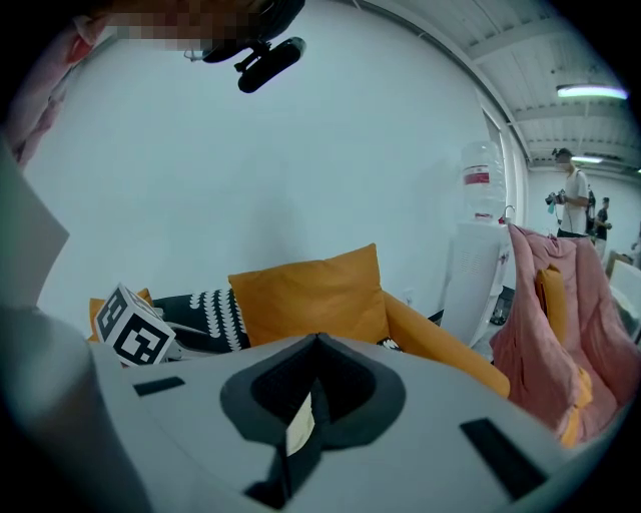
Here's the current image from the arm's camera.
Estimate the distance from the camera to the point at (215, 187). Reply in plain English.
46.0 cm or so.
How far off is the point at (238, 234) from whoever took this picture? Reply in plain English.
52.2 cm.
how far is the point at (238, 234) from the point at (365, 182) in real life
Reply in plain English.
That's roughly 55.8 cm.
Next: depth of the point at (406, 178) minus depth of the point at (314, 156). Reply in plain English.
The point at (406, 178) is 12.5 cm farther back.
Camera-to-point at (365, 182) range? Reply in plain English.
Roughly 60.5 cm.
